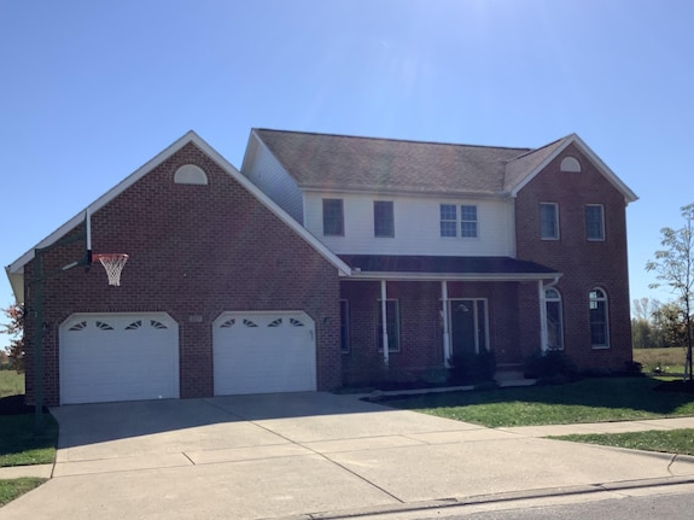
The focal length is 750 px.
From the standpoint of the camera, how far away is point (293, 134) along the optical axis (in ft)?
86.2

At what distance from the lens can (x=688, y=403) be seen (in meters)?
16.1

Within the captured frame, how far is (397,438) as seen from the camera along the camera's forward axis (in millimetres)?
12091

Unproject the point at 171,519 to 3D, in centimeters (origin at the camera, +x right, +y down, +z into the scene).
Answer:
(-172, 254, 734)

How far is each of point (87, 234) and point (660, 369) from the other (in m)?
20.8

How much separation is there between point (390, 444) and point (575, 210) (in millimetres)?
16337

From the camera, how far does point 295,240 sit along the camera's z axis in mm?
19896

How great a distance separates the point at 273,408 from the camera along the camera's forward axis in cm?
1637

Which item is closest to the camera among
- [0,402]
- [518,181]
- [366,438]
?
[366,438]

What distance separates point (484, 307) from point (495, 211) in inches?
126

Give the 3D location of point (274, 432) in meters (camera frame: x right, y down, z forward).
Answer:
(-1.25, 2.98, 12.94)

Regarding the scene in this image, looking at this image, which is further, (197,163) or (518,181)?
(518,181)

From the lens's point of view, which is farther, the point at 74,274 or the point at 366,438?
the point at 74,274

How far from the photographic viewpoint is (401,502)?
7892 millimetres

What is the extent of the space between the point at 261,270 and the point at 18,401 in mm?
6551

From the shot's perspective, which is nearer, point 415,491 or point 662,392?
point 415,491

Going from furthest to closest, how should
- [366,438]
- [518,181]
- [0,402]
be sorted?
[518,181]
[0,402]
[366,438]

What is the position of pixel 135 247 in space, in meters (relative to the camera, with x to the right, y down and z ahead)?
(-5.16, -0.30, 18.29)

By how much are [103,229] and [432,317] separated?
10425mm

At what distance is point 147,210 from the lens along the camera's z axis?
18536 millimetres

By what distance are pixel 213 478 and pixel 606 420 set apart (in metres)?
8.15

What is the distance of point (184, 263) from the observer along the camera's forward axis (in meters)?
18.7

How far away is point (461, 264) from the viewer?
75.8 feet
